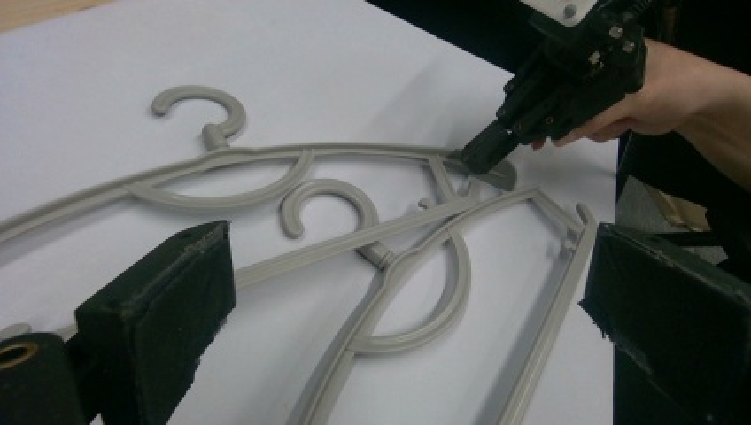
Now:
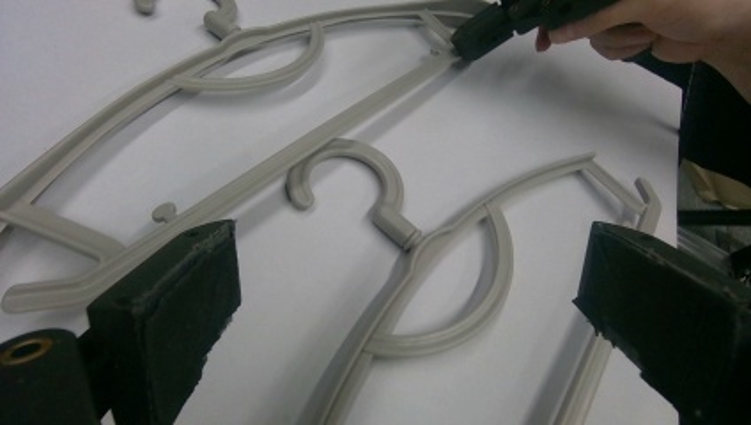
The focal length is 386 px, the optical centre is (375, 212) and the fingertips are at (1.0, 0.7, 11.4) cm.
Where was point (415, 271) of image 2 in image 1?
[388, 285]
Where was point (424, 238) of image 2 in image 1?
[395, 257]
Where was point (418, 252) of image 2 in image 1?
[391, 269]
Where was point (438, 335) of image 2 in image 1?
[410, 335]
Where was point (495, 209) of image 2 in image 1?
[455, 233]
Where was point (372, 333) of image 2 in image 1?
[353, 336]
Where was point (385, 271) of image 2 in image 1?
[364, 286]
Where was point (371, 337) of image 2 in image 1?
[352, 338]
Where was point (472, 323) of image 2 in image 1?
[438, 324]
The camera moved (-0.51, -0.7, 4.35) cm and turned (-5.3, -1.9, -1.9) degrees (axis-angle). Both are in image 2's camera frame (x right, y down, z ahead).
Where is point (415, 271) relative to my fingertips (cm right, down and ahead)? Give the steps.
In image 1: (388, 285)
Lens distortion: small
Without the rotation = (388, 285) rotated by (5.3, 1.9, 1.9) degrees = (399, 249)
Shift in y = 249 - 271 = -22 px
Pixels from centre = 249 - 212 = 37 px
Depth = (focal length · move down - pixels from centre · move ahead) / shift = (386 · (-0.7) - 37 · 4.35) / (-22) = (-270.2 - 160.95) / (-22) = -431.15 / (-22) = 19.6 cm
Right of the camera = (x - centre x) · depth / focal length = (415 - 375) · 19.6 / 386 = 2.0 cm
Down from the camera = (y - centre y) · depth / focal length = (271 - 212) · 19.6 / 386 = 3.0 cm
Offset = (right, down, depth) - fingertips = (2.0, 3.0, 19.6) - (1.0, 0.7, 11.4) = (1.0, 2.3, 8.2) cm
Would the fingertips close on that exact spot? no
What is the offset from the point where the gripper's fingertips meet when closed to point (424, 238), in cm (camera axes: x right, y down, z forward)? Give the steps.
In image 1: (395, 257)
Lens distortion: small
Without the rotation = (395, 257) rotated by (5.3, 1.9, 1.9) degrees = (407, 222)
Shift in x = 407 - 424 = -17 px
Pixels from centre = 407 - 375 = 32 px
Depth = (focal length · move right - pixels from centre · move ahead) / shift = (386 · (-0.51) - 32 · 4.35) / (-17) = (-196.86 - 139.2) / (-17) = -336.06 / (-17) = 19.8 cm
Right of the camera = (x - centre x) · depth / focal length = (424 - 375) · 19.8 / 386 = 2.5 cm
Down from the camera = (y - centre y) · depth / focal length = (238 - 212) · 19.8 / 386 = 1.3 cm
Offset = (right, down, depth) - fingertips = (2.5, 1.3, 19.8) - (1.0, 0.7, 11.4) = (1.5, 0.6, 8.4) cm
Would the fingertips close on that exact spot? no
